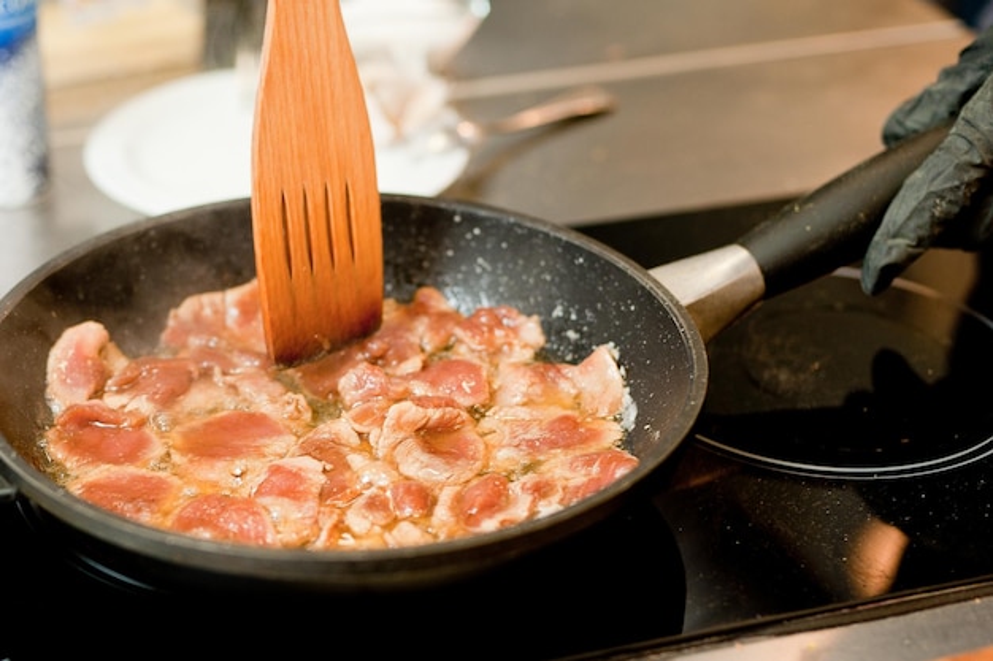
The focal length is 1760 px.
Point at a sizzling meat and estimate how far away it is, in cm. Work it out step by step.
Position in the image: (333, 428)
Edges: (53, 428), (619, 428)
Span in the image = 619 - 53 = 566 px
Physical span ≈ 23.6 cm
Depth = focal length × physical span / span in the image = 1760 × 23.6 / 566 = 73.4 cm
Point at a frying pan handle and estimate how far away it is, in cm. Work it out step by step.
Position in the image: (795, 240)
Edges: (684, 306), (947, 132)
Span in the image = √((947 - 684)² + (306 - 132)²) = 315 px
Physical span ≈ 13.7 cm
Depth = focal length × physical span / span in the image = 1760 × 13.7 / 315 = 76.5 cm
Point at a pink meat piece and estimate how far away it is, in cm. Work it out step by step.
Position in the image: (546, 431)
Edges: (481, 430), (622, 435)
Span in the image = √((622 - 481)² + (435 - 430)²) = 141 px
Physical span ≈ 5.9 cm
Depth = focal length × physical span / span in the image = 1760 × 5.9 / 141 = 73.6 cm
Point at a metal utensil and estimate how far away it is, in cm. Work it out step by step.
Position in the image: (521, 119)
Edges: (417, 146), (613, 95)
Span in the image = √((613 - 417)² + (146 - 95)²) = 203 px
Physical span ≈ 11.8 cm
Depth = focal length × physical span / span in the image = 1760 × 11.8 / 203 = 102.3 cm
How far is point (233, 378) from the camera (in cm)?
76.5
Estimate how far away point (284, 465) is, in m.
0.703
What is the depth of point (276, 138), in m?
0.730
